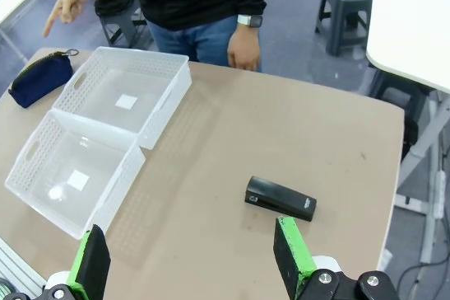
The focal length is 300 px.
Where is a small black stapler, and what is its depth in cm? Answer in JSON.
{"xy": [264, 193], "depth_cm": 45.7}
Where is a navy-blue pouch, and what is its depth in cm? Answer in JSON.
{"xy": [50, 71], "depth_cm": 74.6}
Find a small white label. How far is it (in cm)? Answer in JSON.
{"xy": [125, 101], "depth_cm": 68.2}
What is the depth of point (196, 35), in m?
0.796
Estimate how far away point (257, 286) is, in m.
0.436
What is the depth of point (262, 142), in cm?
56.0
